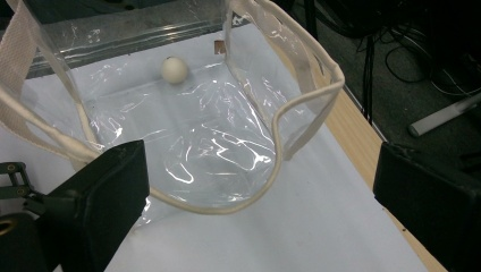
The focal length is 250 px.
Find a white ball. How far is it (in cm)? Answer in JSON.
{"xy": [174, 70], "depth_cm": 39.9}
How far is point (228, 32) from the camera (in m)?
0.36
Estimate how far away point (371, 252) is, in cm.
33.4
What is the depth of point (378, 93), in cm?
131.9
